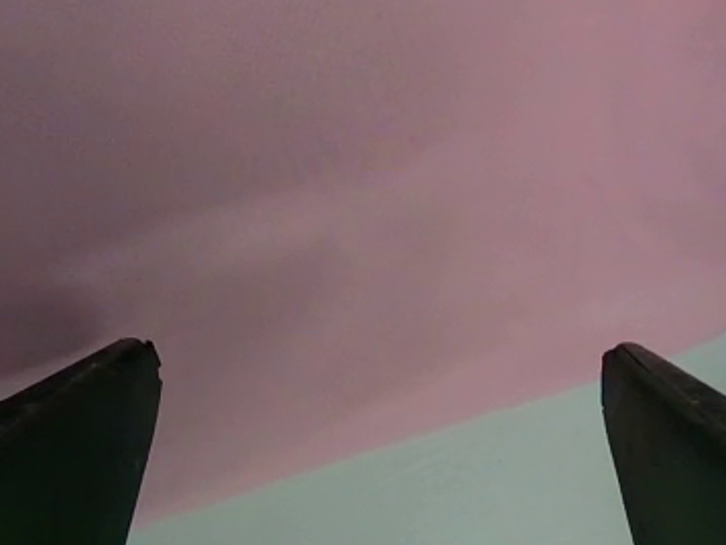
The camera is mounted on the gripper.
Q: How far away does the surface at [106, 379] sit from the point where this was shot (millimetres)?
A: 127 millimetres
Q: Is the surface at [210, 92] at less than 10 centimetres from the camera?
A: no
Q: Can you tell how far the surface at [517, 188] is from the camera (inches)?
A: 8.5 inches
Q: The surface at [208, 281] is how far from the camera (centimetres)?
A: 17.7 centimetres
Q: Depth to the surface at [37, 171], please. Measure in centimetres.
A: 14.9 centimetres
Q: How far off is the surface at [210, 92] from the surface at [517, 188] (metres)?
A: 0.092 metres
